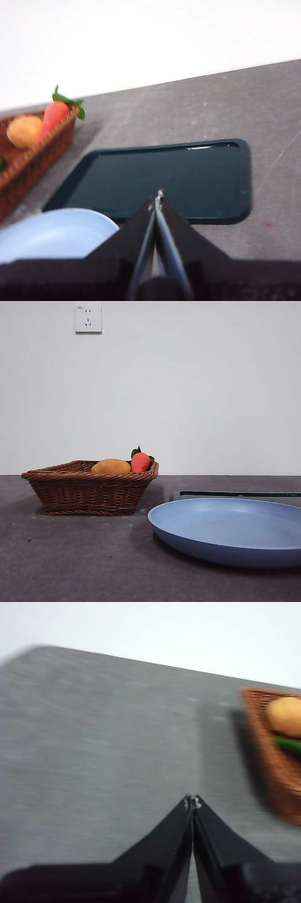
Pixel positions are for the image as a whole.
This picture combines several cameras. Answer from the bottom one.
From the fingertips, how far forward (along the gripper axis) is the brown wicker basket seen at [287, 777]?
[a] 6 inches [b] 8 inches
a
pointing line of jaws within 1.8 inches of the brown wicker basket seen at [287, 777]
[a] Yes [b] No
b
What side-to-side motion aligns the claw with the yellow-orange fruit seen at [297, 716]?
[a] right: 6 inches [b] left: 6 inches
a
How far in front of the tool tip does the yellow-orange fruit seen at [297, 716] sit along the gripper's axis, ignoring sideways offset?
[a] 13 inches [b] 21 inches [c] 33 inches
a
